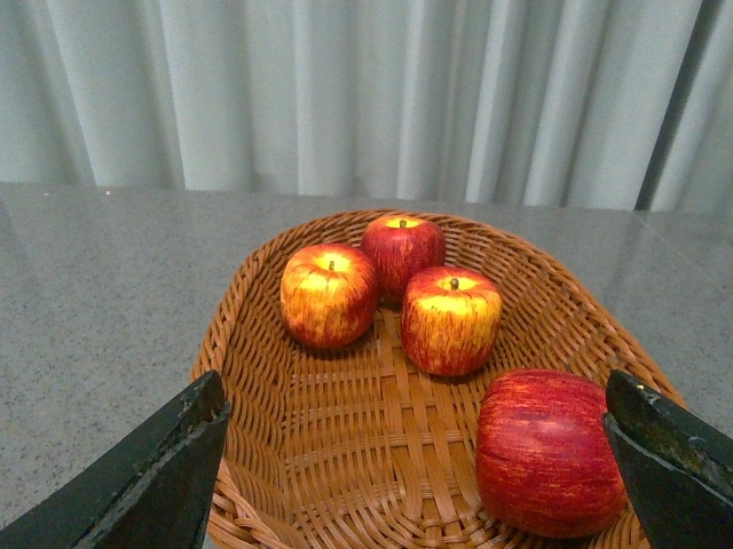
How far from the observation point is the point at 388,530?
0.213 metres

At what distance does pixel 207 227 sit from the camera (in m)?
0.543

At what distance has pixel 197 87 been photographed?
585 mm

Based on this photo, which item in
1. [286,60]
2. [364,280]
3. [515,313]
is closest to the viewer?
[364,280]

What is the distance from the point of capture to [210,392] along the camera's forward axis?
0.288ft

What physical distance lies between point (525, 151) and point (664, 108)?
0.574ft

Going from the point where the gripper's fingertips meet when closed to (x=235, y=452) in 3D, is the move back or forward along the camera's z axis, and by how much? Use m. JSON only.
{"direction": "forward", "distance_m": 0.104}

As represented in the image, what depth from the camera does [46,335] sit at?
0.353 meters

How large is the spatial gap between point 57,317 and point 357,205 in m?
0.379

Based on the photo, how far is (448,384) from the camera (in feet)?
0.996

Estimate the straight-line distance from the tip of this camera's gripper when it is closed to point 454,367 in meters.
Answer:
0.201

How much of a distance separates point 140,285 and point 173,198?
0.795 feet

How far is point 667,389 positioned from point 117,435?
0.305 metres

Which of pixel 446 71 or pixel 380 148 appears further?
pixel 380 148

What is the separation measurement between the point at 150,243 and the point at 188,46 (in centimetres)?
25.5

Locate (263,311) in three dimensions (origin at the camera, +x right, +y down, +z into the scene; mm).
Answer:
(-70, 21, 314)

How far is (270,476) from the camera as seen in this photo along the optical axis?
0.734 ft

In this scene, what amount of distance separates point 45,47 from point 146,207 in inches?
9.61

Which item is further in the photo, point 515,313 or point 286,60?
point 286,60

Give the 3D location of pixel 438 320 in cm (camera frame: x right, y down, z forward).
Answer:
(4.4, 2.4, 28.0)

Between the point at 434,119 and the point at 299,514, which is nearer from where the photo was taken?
the point at 299,514

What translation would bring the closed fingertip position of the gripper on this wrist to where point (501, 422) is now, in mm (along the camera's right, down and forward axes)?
(47, 38, 89)

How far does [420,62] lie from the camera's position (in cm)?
56.3

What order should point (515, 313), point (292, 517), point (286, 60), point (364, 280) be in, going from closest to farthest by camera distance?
1. point (292, 517)
2. point (364, 280)
3. point (515, 313)
4. point (286, 60)

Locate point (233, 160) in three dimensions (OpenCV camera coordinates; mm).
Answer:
(-189, -171, 646)

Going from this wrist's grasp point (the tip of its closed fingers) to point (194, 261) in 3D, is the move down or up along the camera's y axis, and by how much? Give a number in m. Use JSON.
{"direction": "up", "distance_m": 0.042}

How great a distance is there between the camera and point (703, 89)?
1.863 feet
